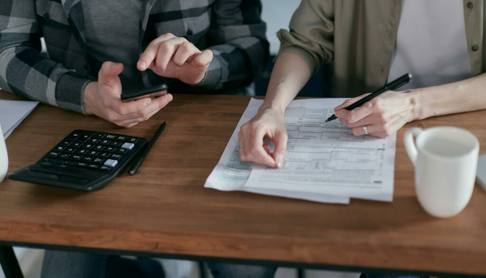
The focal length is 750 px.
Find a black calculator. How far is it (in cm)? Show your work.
Position in the image: (83, 161)
Edges: (9, 177), (146, 142)
Size in the image = √((146 - 9)² + (177 - 142)²) = 141 px
True size ≈ 19.9 cm
Distance = focal length × true size / size in the image = 750 × 19.9 / 141 = 105.9 cm
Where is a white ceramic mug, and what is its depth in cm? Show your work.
Position in the image: (443, 167)
Edges: (437, 127), (449, 216)
Size in the image = √((449 - 437)² + (216 - 127)²) = 90 px
True size ≈ 10.6 cm
Distance = focal length × true size / size in the image = 750 × 10.6 / 90 = 88.3 cm
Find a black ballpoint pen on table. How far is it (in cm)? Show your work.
Position in the image: (377, 93)
Edges: (325, 121), (411, 75)
Size in the image = √((411 - 325)² + (121 - 75)²) = 98 px
True size ≈ 13.2 cm
Distance = focal length × true size / size in the image = 750 × 13.2 / 98 = 101.0 cm
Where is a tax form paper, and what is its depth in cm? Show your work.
Position in the image: (314, 159)
Edges: (220, 158), (394, 159)
Size in the image = √((394 - 220)² + (159 - 158)²) = 174 px
True size ≈ 23.5 cm
Distance = focal length × true size / size in the image = 750 × 23.5 / 174 = 101.3 cm
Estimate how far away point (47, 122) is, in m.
1.214
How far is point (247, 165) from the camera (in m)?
1.035
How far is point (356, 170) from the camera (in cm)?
98.6
